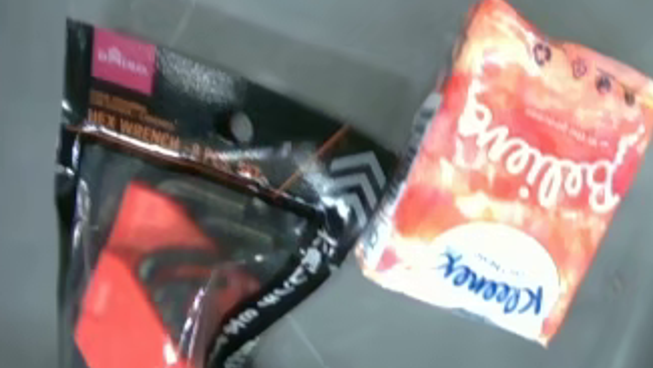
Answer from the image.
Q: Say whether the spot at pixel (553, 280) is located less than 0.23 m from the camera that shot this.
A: yes
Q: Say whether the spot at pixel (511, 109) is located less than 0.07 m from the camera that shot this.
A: no
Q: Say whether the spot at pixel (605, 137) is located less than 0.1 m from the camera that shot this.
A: no
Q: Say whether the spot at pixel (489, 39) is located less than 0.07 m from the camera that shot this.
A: no
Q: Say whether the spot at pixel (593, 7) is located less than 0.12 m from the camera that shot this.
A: no
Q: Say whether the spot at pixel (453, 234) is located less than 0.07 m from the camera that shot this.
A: no
